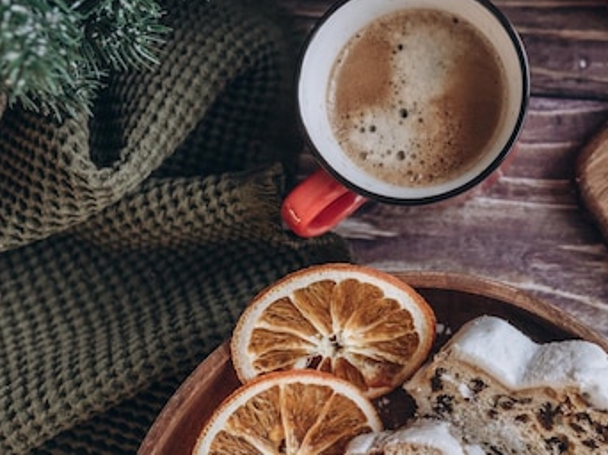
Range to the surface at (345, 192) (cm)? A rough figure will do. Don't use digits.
sixty centimetres
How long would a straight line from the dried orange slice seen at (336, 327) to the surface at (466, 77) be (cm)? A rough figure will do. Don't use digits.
ten centimetres
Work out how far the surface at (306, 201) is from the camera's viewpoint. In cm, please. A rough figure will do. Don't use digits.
fifty-nine centimetres
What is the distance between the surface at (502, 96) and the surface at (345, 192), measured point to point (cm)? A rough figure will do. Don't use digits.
seven centimetres
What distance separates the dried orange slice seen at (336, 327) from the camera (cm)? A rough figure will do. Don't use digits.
sixty centimetres
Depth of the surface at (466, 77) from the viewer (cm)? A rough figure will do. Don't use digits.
sixty-two centimetres
